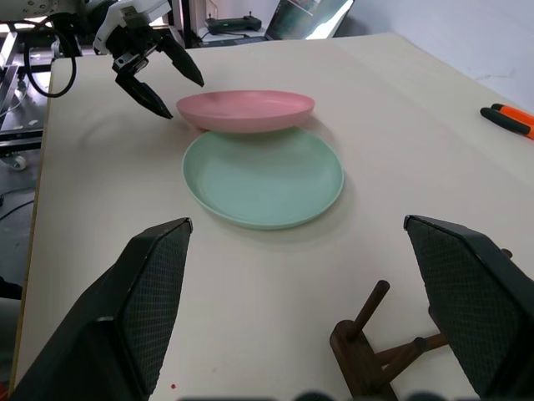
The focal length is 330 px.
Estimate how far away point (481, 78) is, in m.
0.63
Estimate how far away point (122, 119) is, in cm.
45.8
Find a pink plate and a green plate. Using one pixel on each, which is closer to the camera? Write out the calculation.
Pink plate: at (232, 106), depth ≈ 49.0 cm
Green plate: at (273, 180), depth ≈ 39.2 cm
Depths: 39.2 < 49.0
Closer to the camera: green plate
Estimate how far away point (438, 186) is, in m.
0.41
